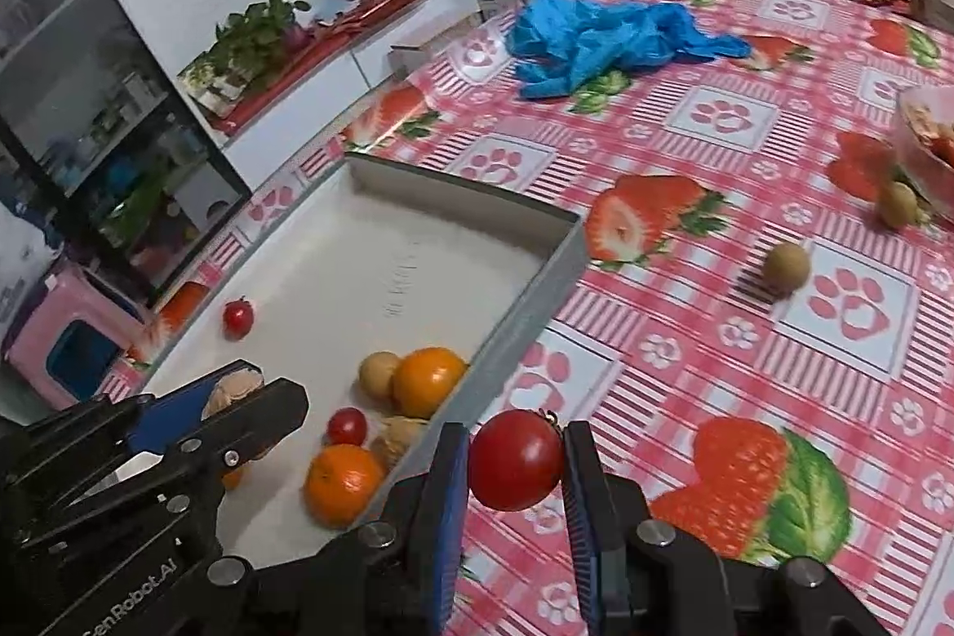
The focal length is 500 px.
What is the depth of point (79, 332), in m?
0.93
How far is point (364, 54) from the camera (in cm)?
151.2
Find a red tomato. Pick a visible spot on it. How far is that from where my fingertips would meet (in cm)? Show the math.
Where the fingertips would meet: at (515, 451), depth: about 12.9 cm
Red tomato: at (515, 460), depth: about 10.9 cm
Ahead = object depth - fingertip depth = 10.9 - 12.9 = -2.0 cm
Right of the fingertips: about 0.0 cm
Down from the fingertips: about -0.4 cm
Straight-line distance = sqrt(ahead^2 + right^2 + down^2) = sqrt((-2.0)^2 + 0.0^2 + (-0.4)^2) = 2.0 cm
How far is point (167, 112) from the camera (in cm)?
113.2
